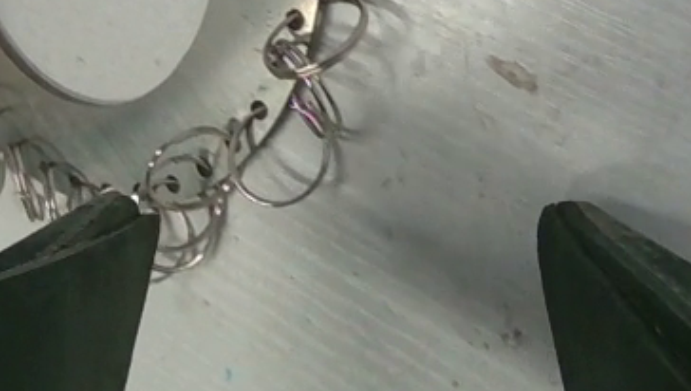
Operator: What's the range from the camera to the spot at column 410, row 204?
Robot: 174 mm
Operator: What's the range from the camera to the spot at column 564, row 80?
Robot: 149 mm
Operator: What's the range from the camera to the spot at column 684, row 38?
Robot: 137 mm
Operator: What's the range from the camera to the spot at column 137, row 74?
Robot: 201 mm
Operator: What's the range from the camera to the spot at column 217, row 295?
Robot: 210 mm
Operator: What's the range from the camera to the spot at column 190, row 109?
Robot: 195 mm
